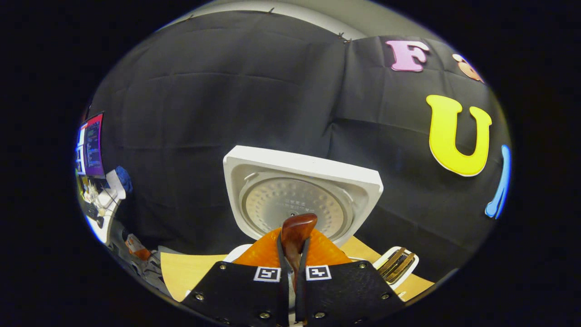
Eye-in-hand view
- Hey, which is nearer the camera, the point at (325, 155) or the point at (335, 256)?
= point at (335, 256)
- Hey, which is nearer the camera, the point at (348, 92) or the point at (209, 185)?
= point at (348, 92)
- Hey, which is nearer the camera, the point at (326, 148) or the point at (376, 167)?
= point at (376, 167)
- Please report the distance between the lens and the point at (263, 81). Use inches. Number only.
= 26.9
- distance the point at (325, 155) and the point at (263, 81)
Use inches. Number only.
= 22.8
